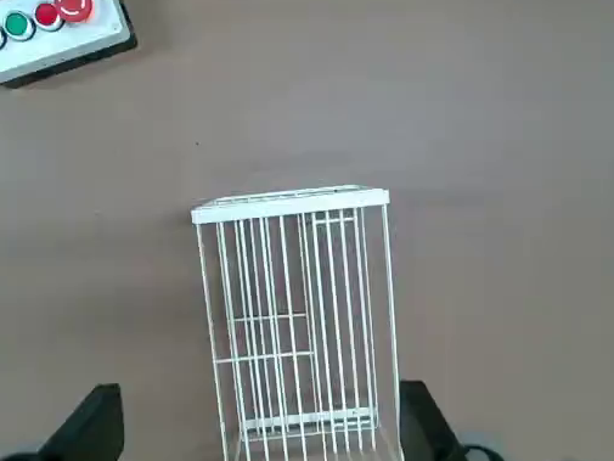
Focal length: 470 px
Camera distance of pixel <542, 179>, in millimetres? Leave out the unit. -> 609
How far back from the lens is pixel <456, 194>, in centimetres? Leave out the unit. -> 60.4
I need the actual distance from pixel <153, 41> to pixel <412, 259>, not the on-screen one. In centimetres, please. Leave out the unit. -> 42.1
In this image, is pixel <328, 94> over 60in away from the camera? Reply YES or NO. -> NO
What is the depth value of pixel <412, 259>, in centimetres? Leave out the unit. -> 61.1
